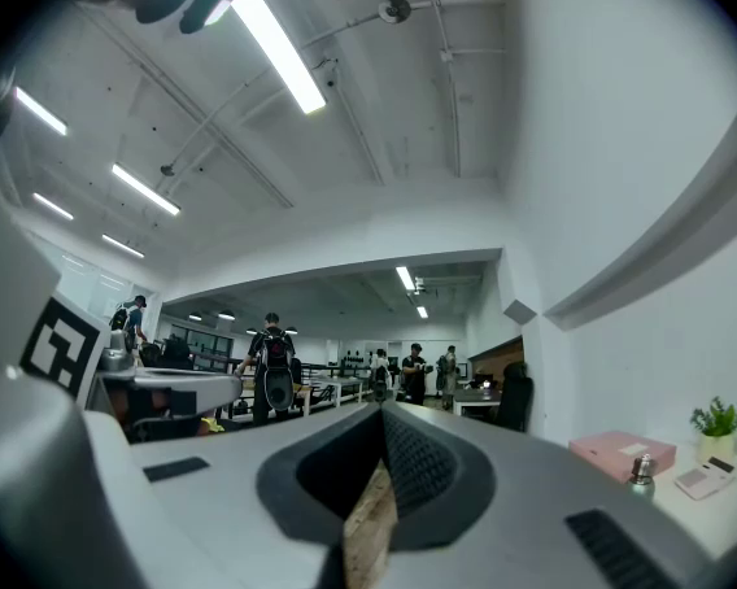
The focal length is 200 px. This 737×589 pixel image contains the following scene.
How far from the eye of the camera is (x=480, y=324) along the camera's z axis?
3.677 meters

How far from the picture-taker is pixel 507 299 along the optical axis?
146.7cm

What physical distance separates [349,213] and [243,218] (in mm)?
2553

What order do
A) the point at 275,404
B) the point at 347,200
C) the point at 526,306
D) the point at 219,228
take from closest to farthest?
the point at 526,306 < the point at 275,404 < the point at 347,200 < the point at 219,228

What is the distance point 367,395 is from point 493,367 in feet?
10.460

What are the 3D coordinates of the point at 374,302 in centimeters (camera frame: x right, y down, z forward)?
(17.3, 24.8, 575.1)

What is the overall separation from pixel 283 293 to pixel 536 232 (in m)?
5.371

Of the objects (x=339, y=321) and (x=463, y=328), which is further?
(x=339, y=321)

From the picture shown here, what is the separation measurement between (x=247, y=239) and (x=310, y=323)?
10.180 ft

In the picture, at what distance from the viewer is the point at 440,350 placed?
478.0 cm

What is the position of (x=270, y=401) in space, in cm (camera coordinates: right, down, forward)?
(-96.9, 102.8, 165.8)

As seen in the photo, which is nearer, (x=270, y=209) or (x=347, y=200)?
(x=347, y=200)

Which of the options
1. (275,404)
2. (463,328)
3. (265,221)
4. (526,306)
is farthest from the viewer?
(463,328)

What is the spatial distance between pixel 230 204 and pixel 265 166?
132.1 cm

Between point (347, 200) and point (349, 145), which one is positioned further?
point (347, 200)

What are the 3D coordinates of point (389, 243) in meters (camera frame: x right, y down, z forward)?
(0.218, -0.530, 1.980)

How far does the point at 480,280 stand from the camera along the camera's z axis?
11.765ft

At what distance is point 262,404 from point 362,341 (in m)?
3.753

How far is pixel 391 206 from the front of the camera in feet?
7.143

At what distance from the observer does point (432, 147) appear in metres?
1.956

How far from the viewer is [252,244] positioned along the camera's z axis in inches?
116.60

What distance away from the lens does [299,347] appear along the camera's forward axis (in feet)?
17.384

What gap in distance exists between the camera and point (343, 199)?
8.348 feet
